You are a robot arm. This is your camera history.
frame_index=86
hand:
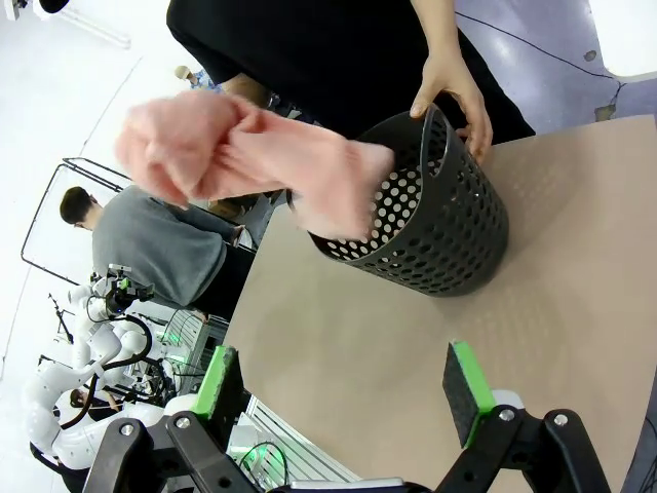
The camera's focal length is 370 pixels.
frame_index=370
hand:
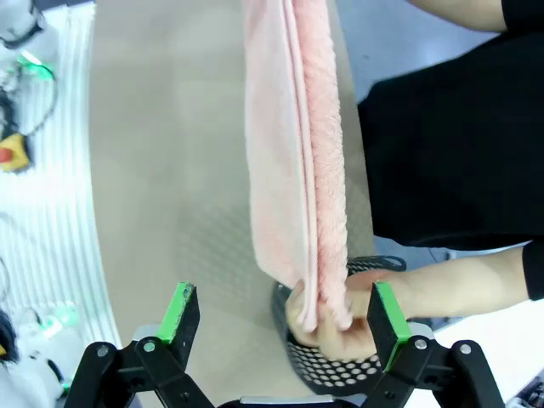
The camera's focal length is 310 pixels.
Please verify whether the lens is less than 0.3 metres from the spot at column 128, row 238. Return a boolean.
false
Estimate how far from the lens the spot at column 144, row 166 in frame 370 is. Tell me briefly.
I'd estimate 0.566 metres.
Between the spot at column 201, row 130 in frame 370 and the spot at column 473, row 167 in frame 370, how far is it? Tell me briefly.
It's about 0.510 metres.
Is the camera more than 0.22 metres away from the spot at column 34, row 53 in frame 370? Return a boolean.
true
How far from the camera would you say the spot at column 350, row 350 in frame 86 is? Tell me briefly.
Estimated at 0.683 metres.
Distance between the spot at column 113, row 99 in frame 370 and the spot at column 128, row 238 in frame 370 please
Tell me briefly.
0.288 metres or so.
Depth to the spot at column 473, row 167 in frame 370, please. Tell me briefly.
0.429 metres.
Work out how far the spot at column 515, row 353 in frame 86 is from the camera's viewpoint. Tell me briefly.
0.421 metres from the camera.
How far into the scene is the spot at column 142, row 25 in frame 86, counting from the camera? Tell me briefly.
About 2.977 metres from the camera.
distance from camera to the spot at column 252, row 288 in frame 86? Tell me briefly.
Maybe 1.209 metres.
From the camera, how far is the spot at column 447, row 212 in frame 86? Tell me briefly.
0.396 metres, roughly.
